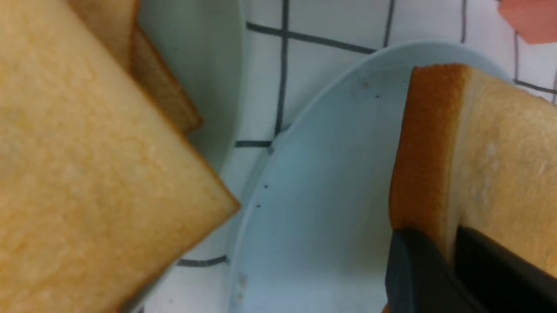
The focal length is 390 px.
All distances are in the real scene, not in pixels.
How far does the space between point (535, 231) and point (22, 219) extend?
14.5 cm

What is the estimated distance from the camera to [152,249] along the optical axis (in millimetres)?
85

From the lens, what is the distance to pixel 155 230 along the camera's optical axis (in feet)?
0.278

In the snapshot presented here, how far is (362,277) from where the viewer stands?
17.8cm

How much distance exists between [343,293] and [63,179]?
0.132 m

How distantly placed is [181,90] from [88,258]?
1.93 inches

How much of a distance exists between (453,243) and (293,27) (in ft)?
0.295

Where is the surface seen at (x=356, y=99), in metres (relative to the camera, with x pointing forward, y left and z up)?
(0.159, -0.030, 0.025)

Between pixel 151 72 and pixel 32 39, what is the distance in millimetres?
32

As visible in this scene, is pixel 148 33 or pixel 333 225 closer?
pixel 148 33

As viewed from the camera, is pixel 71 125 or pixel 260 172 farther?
pixel 260 172

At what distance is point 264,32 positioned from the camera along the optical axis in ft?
0.446

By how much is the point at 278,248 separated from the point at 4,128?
3.98 inches

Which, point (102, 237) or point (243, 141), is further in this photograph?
point (243, 141)

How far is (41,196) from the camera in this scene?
0.074 meters

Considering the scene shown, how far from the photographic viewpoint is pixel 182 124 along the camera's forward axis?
108 millimetres

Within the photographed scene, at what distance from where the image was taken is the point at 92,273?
80 mm

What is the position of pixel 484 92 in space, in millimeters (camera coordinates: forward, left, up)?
(105, -54, 18)

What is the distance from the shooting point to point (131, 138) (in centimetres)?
8.1

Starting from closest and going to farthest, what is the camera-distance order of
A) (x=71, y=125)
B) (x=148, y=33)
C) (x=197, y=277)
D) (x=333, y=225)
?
(x=71, y=125) → (x=148, y=33) → (x=197, y=277) → (x=333, y=225)

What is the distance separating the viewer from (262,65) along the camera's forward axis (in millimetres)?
137

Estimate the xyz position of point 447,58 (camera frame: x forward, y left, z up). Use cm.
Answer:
(17.4, -7.4, 4.5)

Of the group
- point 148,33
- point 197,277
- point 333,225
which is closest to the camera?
point 148,33
